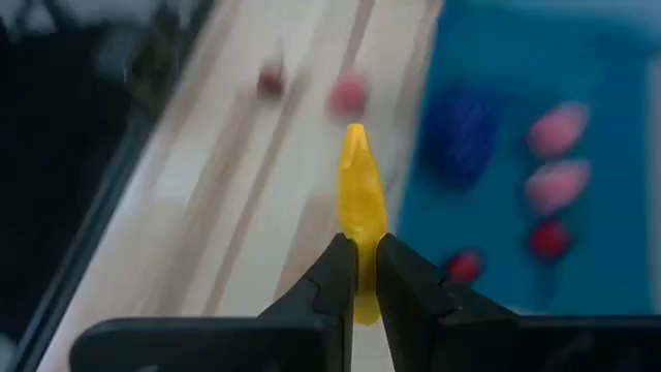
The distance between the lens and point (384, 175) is 24.5 cm.
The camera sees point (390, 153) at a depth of 24.9 cm.
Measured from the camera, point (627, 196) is 22.7 cm away.
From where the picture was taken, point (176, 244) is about 24.2 cm away.
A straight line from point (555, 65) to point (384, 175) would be 14.5 cm long.
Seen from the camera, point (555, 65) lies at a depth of 23.9 cm.
